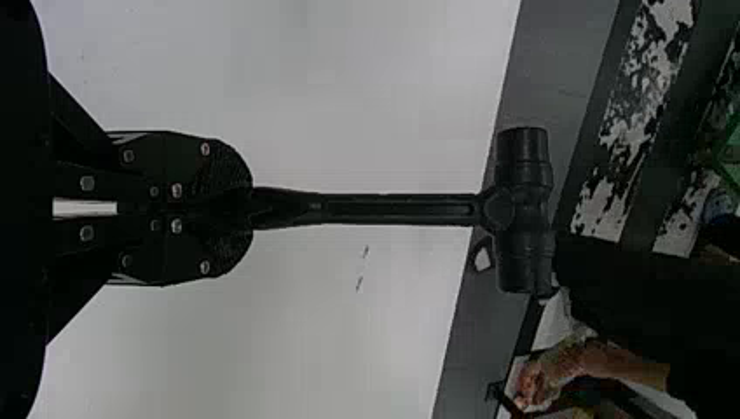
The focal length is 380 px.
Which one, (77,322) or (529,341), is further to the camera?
(529,341)

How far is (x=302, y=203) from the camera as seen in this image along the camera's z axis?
18.4 cm

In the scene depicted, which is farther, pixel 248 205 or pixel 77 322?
pixel 77 322

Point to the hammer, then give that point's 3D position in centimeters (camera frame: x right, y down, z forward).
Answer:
(393, 210), at (1.1, 0.1, 17.8)

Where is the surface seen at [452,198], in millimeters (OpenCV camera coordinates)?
(38, -4, 175)

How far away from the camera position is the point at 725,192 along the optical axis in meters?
2.18

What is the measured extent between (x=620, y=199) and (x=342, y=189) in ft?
6.17

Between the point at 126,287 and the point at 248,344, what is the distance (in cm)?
12.6

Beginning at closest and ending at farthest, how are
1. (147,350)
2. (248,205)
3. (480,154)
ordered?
(248,205), (147,350), (480,154)

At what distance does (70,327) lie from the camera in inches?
12.20

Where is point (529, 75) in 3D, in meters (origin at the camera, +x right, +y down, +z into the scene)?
(0.576, -0.478, 1.362)

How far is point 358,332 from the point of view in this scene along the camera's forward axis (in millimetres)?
433

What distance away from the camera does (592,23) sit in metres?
1.41

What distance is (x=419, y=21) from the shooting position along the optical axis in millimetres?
354

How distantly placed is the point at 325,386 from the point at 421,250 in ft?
0.63

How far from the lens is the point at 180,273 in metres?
0.14

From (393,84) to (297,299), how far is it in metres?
0.23

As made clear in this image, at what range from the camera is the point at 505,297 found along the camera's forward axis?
1650 mm
